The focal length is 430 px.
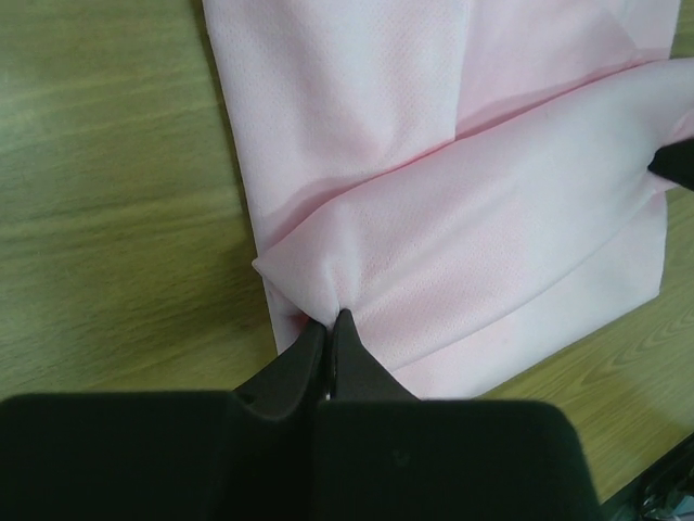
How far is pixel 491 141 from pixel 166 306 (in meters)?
0.146

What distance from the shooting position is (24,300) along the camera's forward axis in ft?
0.409

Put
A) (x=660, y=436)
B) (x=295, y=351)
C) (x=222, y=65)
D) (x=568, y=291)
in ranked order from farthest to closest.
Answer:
(x=660, y=436)
(x=568, y=291)
(x=222, y=65)
(x=295, y=351)

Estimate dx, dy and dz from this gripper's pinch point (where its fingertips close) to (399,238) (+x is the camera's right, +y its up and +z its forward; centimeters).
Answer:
(2.5, 2.7, 1.2)

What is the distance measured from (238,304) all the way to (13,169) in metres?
0.078

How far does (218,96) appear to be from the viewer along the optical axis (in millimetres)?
132

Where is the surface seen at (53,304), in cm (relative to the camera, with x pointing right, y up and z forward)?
(-9.1, -1.2, 12.9)

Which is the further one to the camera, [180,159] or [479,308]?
[479,308]

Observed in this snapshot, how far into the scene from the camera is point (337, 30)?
136 mm

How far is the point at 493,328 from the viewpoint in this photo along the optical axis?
0.231 meters

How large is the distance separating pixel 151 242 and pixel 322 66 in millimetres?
80

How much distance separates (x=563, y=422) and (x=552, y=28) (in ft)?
0.672

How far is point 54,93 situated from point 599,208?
234mm

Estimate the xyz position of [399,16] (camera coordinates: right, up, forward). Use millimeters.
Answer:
(17, 86, 144)

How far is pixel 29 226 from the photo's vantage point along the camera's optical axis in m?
0.119

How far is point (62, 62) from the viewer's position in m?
0.111

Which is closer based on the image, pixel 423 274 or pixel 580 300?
pixel 423 274

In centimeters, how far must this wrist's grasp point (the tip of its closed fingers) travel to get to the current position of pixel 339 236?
2.7

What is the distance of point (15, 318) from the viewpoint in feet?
0.411

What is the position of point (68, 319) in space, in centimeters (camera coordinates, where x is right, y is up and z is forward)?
(-8.8, -1.7, 13.2)

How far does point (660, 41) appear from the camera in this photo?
0.717ft

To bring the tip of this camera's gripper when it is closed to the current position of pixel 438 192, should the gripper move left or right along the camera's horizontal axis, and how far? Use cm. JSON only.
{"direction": "right", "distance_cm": 4.1}

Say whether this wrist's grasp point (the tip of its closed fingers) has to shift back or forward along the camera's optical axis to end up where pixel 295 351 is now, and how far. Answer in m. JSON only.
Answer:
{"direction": "back", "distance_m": 0.047}

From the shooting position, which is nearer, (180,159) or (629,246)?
(180,159)

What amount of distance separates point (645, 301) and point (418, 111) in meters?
0.235

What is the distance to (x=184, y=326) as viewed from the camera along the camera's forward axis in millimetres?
151

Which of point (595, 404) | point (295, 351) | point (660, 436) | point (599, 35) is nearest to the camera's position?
point (295, 351)
